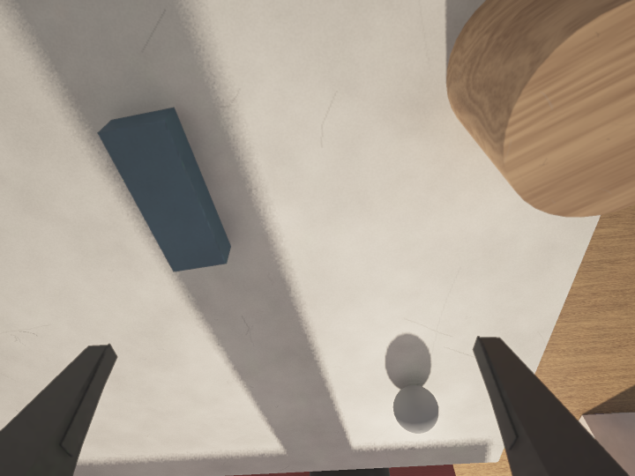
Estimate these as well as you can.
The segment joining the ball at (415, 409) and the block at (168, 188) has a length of 20.3 centimetres.
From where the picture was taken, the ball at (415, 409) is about 25.9 centimetres away.
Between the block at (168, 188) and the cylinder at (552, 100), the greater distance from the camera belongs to the block.
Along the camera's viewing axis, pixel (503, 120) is 11.0 centimetres out.
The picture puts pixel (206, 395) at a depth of 28.7 centimetres.
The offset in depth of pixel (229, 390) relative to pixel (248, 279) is 6.3 centimetres.
